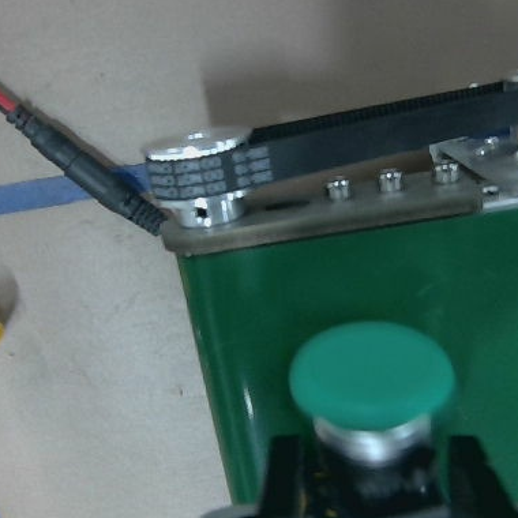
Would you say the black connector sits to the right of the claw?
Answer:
no
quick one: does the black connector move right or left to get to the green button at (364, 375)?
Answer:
right
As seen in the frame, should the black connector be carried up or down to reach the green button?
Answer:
down
